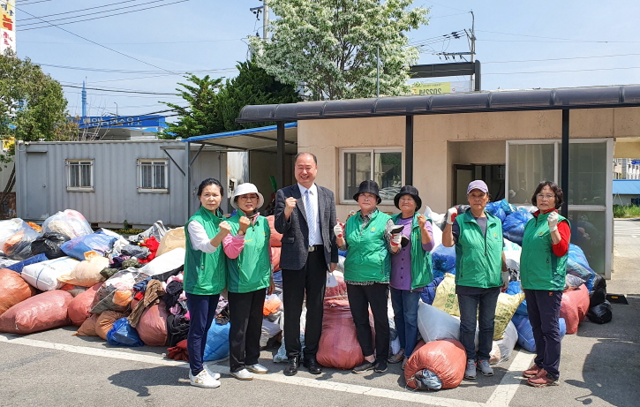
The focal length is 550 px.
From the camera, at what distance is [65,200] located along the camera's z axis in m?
17.1

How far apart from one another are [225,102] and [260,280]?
52.9ft

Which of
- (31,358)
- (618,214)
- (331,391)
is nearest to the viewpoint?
(331,391)

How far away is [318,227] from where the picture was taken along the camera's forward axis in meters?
4.74

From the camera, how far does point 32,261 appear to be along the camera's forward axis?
24.6ft

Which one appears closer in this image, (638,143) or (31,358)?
(31,358)

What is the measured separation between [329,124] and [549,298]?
6026 millimetres

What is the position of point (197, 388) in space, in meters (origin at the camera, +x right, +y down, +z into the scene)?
(-0.99, 1.50, 4.42)

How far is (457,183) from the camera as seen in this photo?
33.3 feet

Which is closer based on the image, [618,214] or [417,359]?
[417,359]

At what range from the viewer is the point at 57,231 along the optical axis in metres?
8.90

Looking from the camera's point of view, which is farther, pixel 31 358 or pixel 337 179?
pixel 337 179

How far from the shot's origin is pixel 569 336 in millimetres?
5713

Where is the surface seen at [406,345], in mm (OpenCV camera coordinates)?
(775, 1273, 4894)

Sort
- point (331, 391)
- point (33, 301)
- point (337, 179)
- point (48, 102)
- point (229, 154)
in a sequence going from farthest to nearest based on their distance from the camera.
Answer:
point (48, 102)
point (229, 154)
point (337, 179)
point (33, 301)
point (331, 391)

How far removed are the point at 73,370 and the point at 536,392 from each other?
394 centimetres

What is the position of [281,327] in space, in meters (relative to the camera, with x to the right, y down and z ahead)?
(-0.39, 1.25, 5.50)

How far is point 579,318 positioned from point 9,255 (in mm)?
8128

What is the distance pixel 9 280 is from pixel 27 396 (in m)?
3.00

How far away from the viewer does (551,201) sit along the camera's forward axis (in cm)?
442

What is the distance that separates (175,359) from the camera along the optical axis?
5167mm

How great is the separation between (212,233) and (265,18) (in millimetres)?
22024

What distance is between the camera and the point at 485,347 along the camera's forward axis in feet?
15.3
